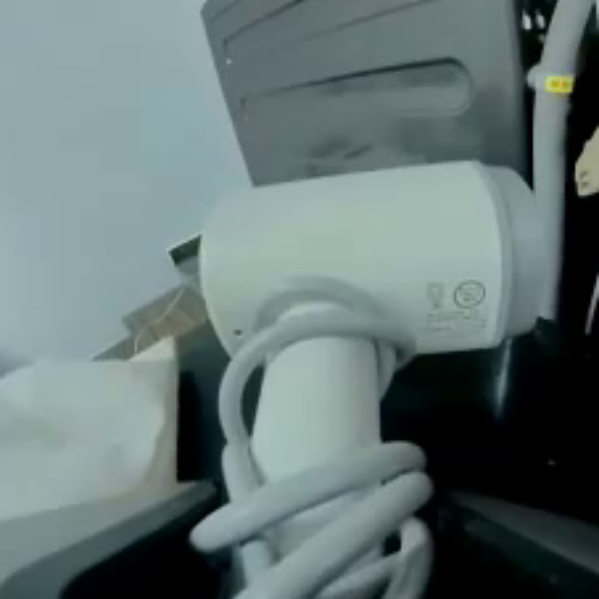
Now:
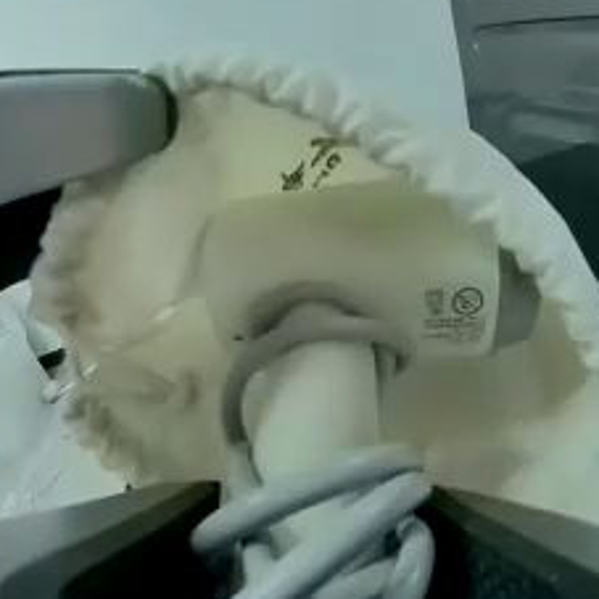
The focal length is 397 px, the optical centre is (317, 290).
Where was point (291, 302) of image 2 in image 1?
moved
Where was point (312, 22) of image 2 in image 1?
[127, 92]
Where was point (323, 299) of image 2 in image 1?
moved
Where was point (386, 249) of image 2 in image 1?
moved
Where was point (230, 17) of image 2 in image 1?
[39, 93]
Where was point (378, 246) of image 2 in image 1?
moved
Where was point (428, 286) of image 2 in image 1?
moved
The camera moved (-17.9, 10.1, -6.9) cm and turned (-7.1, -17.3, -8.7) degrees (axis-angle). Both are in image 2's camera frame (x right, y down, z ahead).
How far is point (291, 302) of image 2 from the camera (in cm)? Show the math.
Same point in image 1: it moved, so can't triangulate
Estimated depth ≈ 11.1 cm
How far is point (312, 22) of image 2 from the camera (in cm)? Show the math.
Same point in image 1: (127, 92)
Lens distortion: too large to triangulate
Estimated depth ≈ 164.6 cm
